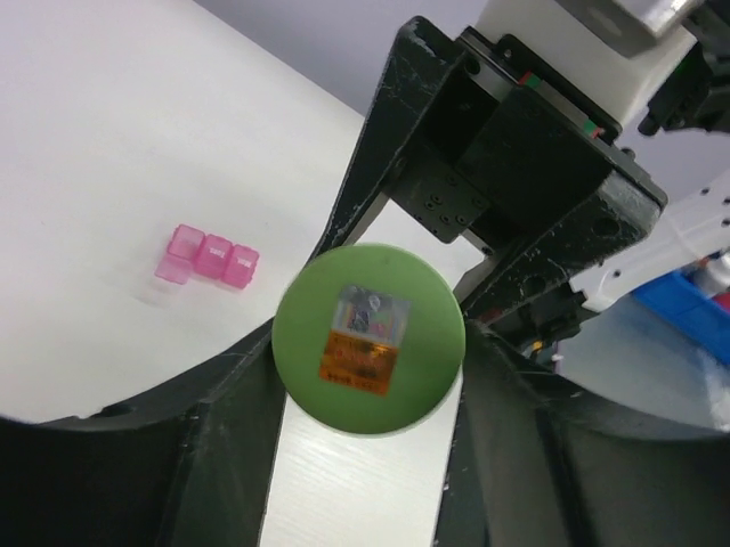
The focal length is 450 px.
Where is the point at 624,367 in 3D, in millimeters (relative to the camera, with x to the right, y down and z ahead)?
(410, 151, 714)

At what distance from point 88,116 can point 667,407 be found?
0.914 meters

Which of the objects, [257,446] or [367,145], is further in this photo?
[367,145]

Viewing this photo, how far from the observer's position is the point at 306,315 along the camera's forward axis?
0.368ft

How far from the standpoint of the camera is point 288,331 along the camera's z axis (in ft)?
0.368

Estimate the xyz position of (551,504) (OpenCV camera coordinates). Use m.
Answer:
(0.030, 0.038, 0.073)

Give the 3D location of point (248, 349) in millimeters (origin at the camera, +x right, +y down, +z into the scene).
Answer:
(-31, 19, 113)

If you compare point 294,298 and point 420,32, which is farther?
point 420,32

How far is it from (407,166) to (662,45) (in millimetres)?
100

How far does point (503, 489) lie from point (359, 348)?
0.152 ft

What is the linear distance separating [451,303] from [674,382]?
840 millimetres

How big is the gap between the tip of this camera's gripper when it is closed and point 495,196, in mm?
74

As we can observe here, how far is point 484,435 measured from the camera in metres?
0.117

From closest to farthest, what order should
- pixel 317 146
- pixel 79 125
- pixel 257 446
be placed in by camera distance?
pixel 257 446, pixel 79 125, pixel 317 146

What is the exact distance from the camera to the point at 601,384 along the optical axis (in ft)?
2.183

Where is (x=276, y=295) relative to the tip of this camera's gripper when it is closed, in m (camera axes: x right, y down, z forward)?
(-0.104, 0.004, 0.337)

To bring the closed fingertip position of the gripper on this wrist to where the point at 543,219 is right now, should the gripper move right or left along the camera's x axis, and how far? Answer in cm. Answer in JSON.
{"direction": "right", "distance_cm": 6.5}

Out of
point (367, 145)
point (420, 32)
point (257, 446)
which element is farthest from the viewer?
point (367, 145)

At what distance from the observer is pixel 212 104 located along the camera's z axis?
22.81 inches

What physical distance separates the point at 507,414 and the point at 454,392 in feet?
1.504

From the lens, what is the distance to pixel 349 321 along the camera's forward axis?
0.368ft

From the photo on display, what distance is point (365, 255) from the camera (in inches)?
4.42

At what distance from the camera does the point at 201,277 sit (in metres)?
0.457

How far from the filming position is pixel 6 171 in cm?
41.6

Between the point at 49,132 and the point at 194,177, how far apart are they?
145 mm

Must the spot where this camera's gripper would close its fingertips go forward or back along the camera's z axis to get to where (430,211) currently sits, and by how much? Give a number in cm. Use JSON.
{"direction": "forward", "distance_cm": 6.2}

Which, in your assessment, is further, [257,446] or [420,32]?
[420,32]
